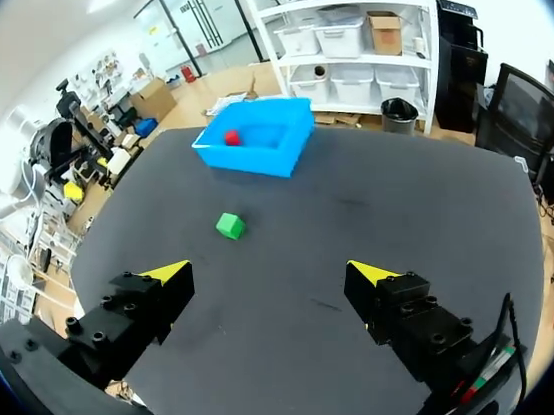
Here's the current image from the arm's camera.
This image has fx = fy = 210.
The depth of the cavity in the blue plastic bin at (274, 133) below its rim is 7 cm.
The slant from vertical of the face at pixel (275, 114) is 5°.
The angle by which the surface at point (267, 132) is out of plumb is 87°.
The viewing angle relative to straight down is 37°.
